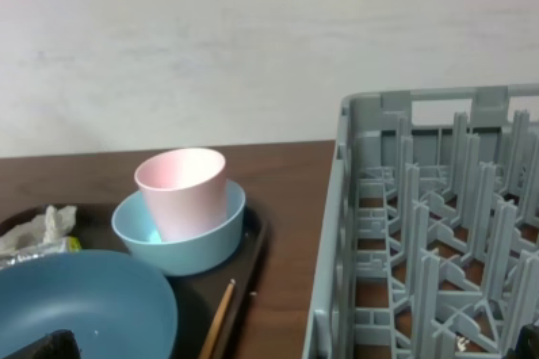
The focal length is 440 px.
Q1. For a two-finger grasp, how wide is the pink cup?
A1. about 6.7 centimetres

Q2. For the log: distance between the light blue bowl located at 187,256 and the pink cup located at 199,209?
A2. about 4.1 centimetres

